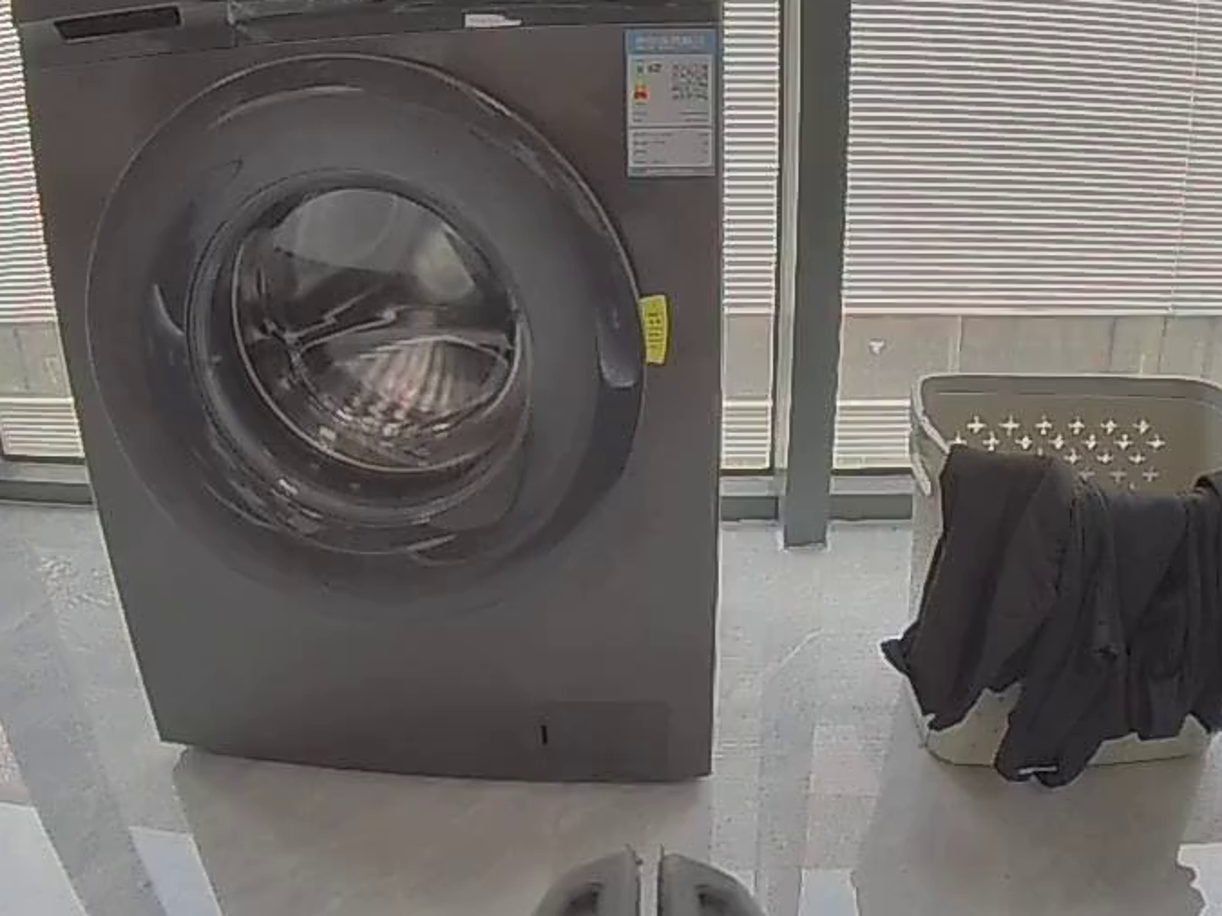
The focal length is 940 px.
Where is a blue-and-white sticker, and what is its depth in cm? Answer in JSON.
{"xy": [676, 62], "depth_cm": 66.2}
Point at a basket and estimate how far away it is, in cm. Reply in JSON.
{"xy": [1121, 428], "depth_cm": 98.7}
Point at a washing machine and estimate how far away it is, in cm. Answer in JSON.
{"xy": [373, 158], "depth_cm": 69.9}
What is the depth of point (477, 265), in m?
0.770
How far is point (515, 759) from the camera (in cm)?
87.1
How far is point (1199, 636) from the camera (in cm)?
74.1
